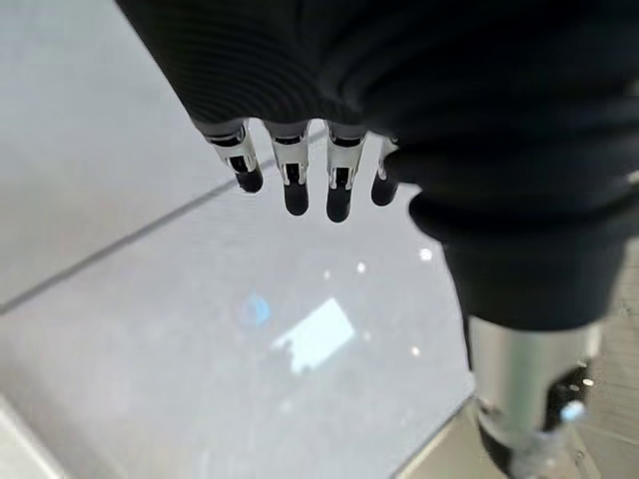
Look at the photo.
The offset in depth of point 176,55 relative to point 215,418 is -41.2 cm.
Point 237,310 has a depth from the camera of 51.6 cm.
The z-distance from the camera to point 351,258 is 62.5 cm.
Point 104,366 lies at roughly 43.0 cm from the camera.
